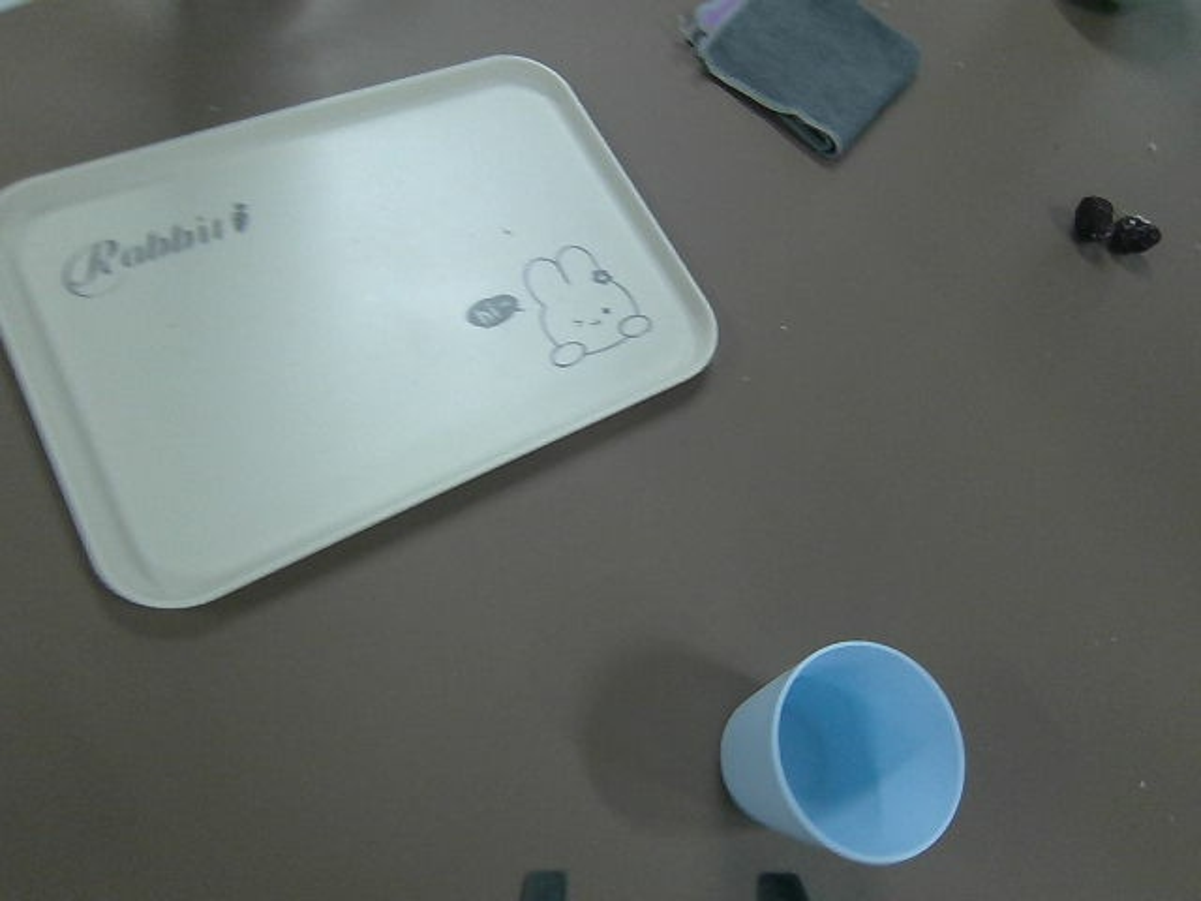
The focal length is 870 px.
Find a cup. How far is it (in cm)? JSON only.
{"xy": [845, 751], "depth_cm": 38.7}
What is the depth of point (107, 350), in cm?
39.0
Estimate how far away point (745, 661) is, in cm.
40.9
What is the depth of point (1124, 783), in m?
0.431
